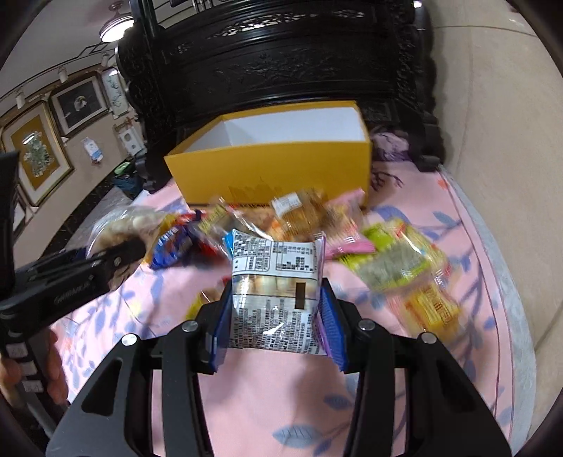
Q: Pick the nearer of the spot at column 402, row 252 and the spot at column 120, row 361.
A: the spot at column 120, row 361
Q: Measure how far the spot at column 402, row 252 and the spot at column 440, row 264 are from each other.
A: ~0.051 metres
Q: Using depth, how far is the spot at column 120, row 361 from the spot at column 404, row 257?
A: ~0.254 metres
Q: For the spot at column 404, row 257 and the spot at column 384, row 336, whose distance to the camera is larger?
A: the spot at column 404, row 257
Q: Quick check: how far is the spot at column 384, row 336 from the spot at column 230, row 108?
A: ~0.596 metres
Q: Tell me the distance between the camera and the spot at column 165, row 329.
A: ~0.224 metres
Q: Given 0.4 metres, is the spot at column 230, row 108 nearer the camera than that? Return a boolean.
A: false
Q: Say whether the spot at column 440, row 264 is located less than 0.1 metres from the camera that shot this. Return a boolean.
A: false
